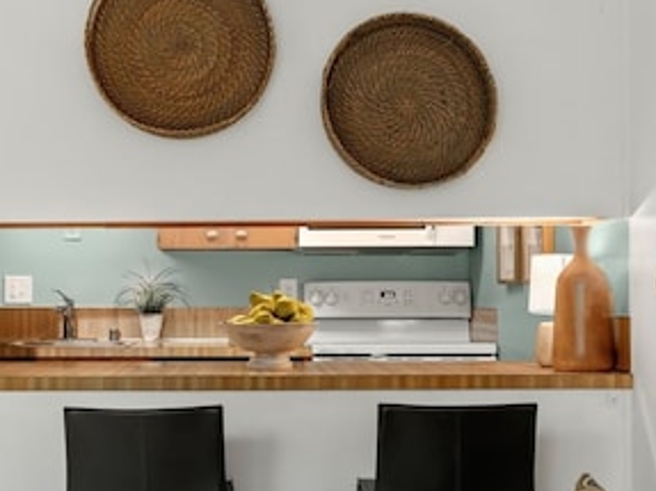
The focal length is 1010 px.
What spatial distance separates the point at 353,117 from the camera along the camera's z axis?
2991mm

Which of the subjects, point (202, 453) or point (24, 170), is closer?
point (202, 453)

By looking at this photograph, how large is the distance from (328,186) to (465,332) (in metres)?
2.89

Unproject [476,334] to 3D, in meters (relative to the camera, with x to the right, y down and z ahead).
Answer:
(0.81, 0.49, 5.61)

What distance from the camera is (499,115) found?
3035mm

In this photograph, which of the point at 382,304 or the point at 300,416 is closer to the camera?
the point at 300,416

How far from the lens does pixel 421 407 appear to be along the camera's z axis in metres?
2.47

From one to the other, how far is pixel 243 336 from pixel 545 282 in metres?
0.97

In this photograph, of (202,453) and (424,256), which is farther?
(424,256)

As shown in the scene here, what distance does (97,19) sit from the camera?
2908 millimetres

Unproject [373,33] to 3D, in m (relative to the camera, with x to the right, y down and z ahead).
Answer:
(0.13, -0.62, 3.01)

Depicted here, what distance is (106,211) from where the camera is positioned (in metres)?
2.92

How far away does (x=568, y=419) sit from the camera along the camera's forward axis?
299 cm

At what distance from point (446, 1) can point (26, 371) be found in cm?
167

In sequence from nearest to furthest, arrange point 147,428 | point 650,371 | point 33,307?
1. point 147,428
2. point 650,371
3. point 33,307

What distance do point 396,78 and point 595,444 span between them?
47.7 inches

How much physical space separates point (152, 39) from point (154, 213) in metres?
0.51

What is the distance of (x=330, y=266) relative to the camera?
226 inches

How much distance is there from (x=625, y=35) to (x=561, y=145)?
37 centimetres

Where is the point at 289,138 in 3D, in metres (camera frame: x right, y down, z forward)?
(-0.12, -0.31, 2.99)

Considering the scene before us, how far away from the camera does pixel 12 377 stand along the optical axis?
9.29 ft

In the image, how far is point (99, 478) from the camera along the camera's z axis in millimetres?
2400

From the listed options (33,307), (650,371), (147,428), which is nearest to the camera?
(147,428)
